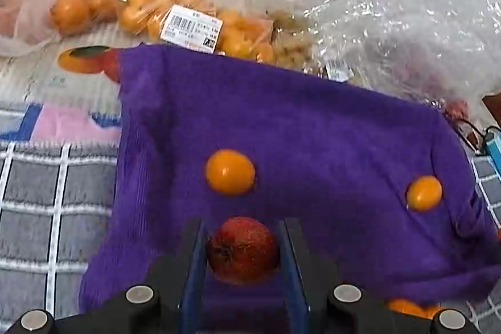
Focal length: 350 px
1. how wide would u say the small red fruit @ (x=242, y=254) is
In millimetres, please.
about 23 millimetres
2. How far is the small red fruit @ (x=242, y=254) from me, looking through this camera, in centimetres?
about 10.6 centimetres
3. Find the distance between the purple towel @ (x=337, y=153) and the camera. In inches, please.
about 12.5 inches
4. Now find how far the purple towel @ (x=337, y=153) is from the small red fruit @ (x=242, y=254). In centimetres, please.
about 22.9 centimetres
